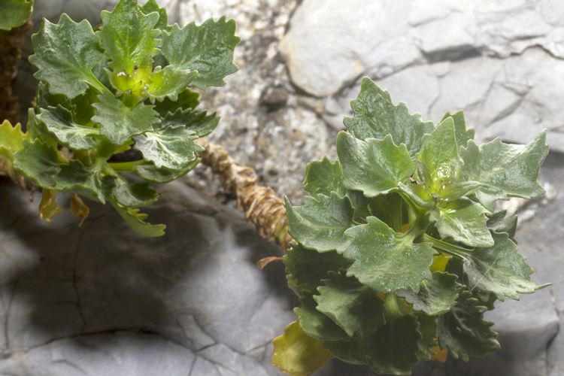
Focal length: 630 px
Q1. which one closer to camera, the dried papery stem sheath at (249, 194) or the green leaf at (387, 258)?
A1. The green leaf

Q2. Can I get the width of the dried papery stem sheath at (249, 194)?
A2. 1.4 cm

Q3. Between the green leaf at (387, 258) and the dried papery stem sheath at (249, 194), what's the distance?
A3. 9.6 cm

